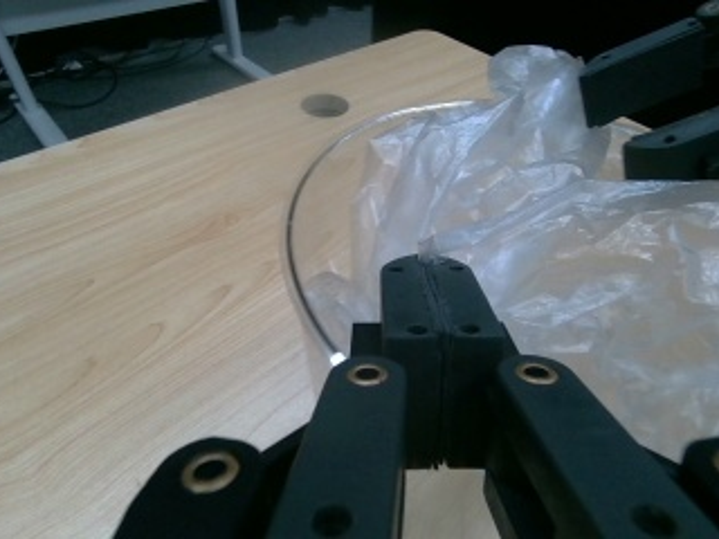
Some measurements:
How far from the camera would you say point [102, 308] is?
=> Approximately 31.5 cm.
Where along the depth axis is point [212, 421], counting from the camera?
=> Approximately 26.9 cm.
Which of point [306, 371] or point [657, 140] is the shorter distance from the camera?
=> Point [657, 140].
